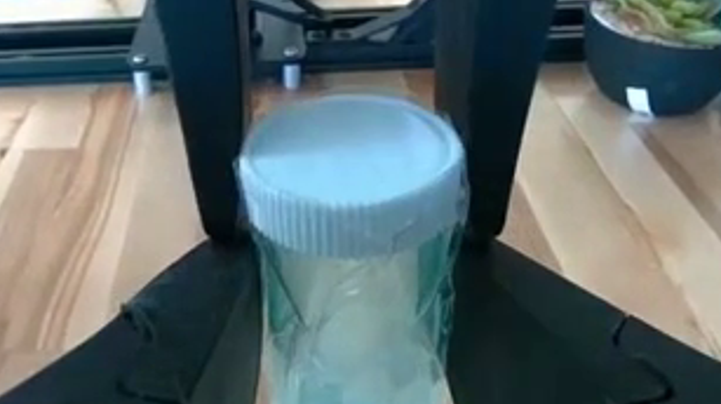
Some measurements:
For the teal medicine bottle located at column 344, row 339 versus the point at column 99, row 351, the deeper object is the teal medicine bottle located at column 344, row 339.
The camera is separated from the point at column 226, row 374 by 0.073 m.
Between the point at column 510, row 226 and the point at column 567, row 308, the object deeper in the scene is the point at column 510, row 226.
Between the point at column 496, row 17 and the point at column 553, row 219, the one that comes first in depth is the point at column 496, row 17.
Along the camera's viewing axis, the point at column 503, row 402 is 0.085 m out.
The distance of the point at column 553, row 219 from the teal medicine bottle located at column 344, row 339 is about 0.337 m.
